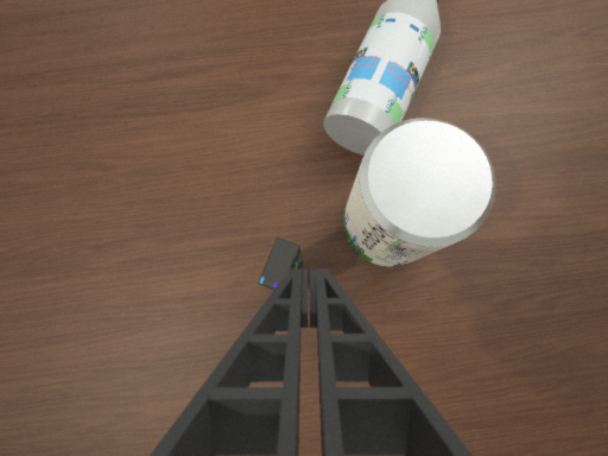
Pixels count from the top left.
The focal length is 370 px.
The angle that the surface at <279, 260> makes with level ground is 0°.
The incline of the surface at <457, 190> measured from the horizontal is 0°.
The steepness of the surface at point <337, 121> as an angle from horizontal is 90°.
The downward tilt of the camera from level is 78°.
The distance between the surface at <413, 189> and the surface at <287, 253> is 8 cm.
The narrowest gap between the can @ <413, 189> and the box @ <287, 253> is 4 cm.
